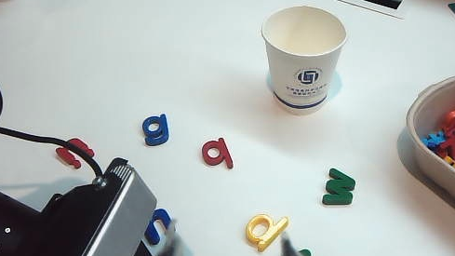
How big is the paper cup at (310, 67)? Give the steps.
Real span: about 9.9 cm
Endpoints: (299, 7), (318, 108)
Apparent span = sqrt((318 - 299)^2 + (108 - 7)^2) = 103 px
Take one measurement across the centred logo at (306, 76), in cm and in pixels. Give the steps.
Real span: about 2.0 cm
Endpoints: (296, 76), (319, 76)
Apparent span = 319 - 296 = 23 px
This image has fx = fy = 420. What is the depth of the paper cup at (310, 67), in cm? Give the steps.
Distance from the camera = focal length * real span / apparent span = 420 * 9.9 / 103 = 40.4 cm
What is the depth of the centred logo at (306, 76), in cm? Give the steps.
Distance from the camera = focal length * real span / apparent span = 420 * 2.0 / 23 = 36.5 cm
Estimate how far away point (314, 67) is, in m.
0.360
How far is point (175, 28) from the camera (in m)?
0.509
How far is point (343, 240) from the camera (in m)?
0.324
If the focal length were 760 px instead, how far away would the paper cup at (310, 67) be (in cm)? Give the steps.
Distance from the camera = focal length * real span / apparent span = 760 * 9.9 / 103 = 73.0 cm
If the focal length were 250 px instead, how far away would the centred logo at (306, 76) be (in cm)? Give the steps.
Distance from the camera = focal length * real span / apparent span = 250 * 2.0 / 23 = 21.7 cm
